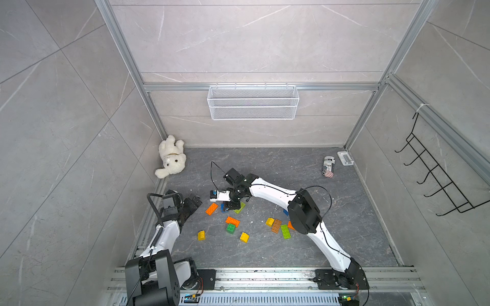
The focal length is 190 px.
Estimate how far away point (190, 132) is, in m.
1.170
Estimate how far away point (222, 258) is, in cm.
80.8
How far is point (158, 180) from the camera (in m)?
1.132
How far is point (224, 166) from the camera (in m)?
1.133
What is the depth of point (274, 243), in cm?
84.7
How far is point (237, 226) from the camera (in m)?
0.893
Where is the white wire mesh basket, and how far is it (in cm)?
(280, 105), 95.5 cm
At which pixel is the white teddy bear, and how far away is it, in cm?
(171, 151), 109.3 cm
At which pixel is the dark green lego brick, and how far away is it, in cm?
(231, 228), 85.0 cm
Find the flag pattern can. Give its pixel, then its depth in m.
(329, 161), 1.112 m
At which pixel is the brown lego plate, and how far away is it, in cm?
(277, 223), 89.4 cm
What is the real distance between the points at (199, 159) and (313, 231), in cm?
80.8
